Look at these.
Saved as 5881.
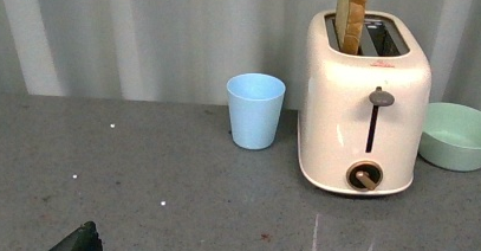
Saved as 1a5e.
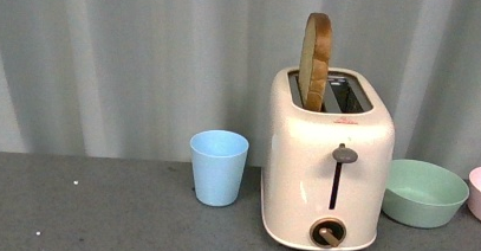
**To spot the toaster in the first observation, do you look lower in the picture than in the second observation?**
no

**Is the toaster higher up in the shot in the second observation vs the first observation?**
no

